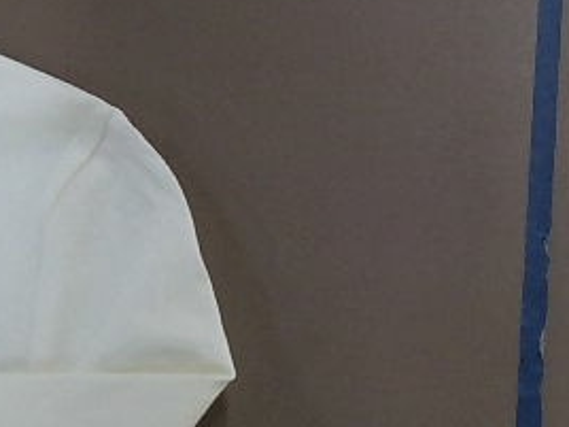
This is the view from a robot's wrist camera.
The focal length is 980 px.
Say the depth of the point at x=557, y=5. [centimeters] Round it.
40 centimeters
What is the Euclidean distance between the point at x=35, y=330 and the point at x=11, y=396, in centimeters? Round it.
3 centimeters
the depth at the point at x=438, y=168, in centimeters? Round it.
40 centimeters
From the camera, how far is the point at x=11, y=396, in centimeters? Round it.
40 centimeters
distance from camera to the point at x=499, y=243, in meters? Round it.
0.39 meters
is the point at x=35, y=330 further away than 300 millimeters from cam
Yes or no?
Yes
